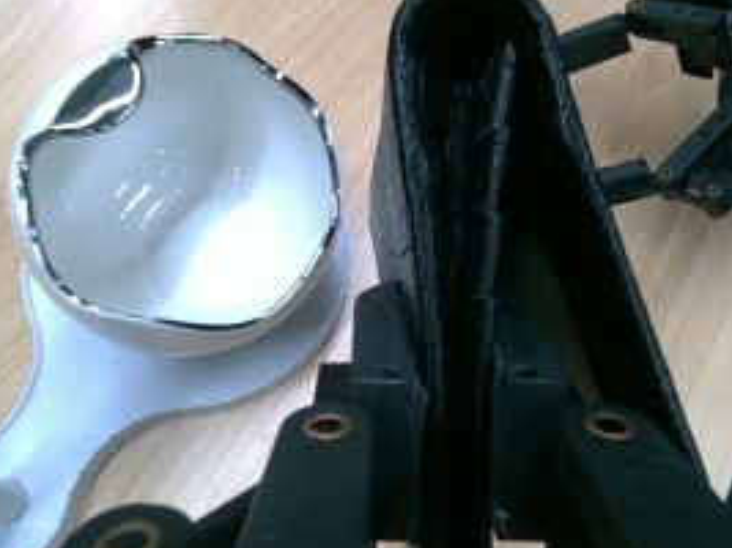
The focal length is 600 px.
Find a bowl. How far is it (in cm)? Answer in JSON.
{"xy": [176, 184], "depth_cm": 30.9}
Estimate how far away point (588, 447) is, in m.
0.067
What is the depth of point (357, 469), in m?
0.065
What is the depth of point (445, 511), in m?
0.086
